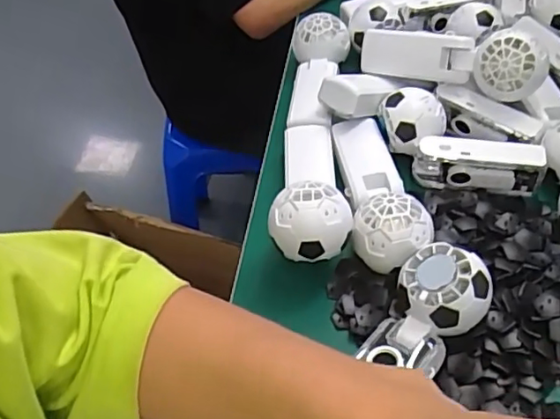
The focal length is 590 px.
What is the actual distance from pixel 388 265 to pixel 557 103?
242 millimetres

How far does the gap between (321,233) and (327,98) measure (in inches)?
6.71

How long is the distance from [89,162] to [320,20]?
1.290 m

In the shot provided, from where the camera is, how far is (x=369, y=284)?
1.496 feet

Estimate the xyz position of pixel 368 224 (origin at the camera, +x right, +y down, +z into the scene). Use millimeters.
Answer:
(67, 12, 449)

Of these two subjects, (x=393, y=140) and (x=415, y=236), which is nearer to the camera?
(x=415, y=236)

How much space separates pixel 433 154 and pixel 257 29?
1.159 ft

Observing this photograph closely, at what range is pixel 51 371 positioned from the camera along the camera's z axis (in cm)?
31.2

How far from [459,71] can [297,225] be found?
23.3 centimetres

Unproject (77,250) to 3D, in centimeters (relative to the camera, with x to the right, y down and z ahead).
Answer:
(-12.1, 2.4, 36.4)

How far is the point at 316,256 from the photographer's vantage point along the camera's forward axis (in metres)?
0.445

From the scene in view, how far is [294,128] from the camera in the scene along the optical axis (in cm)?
57.0

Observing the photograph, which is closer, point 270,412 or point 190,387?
point 270,412

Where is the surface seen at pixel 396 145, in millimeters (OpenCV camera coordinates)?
(107, -59, 540)

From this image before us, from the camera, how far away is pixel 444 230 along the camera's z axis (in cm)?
46.7

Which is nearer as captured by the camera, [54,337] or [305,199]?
[54,337]

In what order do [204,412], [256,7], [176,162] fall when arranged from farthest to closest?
[176,162], [256,7], [204,412]

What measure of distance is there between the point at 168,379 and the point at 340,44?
447mm

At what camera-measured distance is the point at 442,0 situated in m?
0.675

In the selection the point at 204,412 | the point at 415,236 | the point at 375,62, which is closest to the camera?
the point at 204,412

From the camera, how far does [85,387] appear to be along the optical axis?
33.4 cm

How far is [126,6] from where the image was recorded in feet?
3.174

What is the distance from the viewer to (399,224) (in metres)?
0.446
